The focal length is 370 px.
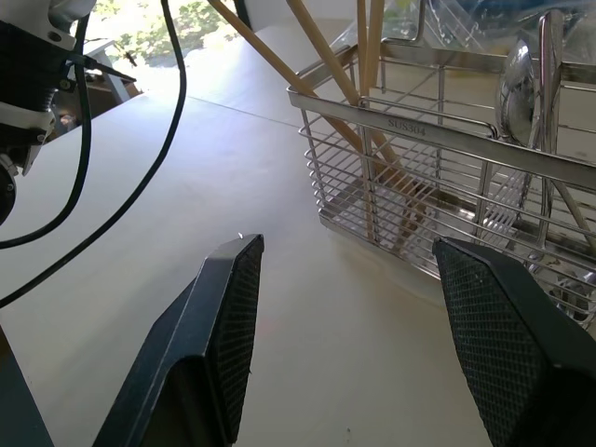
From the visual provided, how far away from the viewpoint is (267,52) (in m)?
0.220

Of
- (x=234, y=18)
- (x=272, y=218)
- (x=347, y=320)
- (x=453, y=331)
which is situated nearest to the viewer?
(x=453, y=331)

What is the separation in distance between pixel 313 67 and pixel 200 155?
0.943 feet

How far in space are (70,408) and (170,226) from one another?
0.191 m

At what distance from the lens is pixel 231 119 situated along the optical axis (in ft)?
1.850

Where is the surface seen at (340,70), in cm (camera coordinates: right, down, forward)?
(3.3, -10.6, 25.4)

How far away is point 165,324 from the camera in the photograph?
0.211 feet

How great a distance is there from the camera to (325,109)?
0.769ft

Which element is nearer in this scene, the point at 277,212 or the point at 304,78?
the point at 304,78

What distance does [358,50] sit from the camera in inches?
11.05

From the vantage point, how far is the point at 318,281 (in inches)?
12.24

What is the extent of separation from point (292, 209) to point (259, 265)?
29.2 centimetres

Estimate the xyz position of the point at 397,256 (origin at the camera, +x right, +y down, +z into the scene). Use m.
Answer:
(0.083, 0.027, 0.294)

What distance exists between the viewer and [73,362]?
11.94 inches

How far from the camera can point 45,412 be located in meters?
0.277

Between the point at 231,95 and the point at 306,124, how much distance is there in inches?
16.14

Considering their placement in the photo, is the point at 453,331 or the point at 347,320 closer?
the point at 453,331

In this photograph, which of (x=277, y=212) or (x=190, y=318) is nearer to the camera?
(x=190, y=318)

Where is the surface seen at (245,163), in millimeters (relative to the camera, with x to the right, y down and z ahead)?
(-61, -76, 469)

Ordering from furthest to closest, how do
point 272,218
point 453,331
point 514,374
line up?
point 272,218 → point 453,331 → point 514,374

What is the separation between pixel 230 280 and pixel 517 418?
0.182 ft

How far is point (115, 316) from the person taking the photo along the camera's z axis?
0.330m

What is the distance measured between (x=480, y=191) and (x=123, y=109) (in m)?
0.675
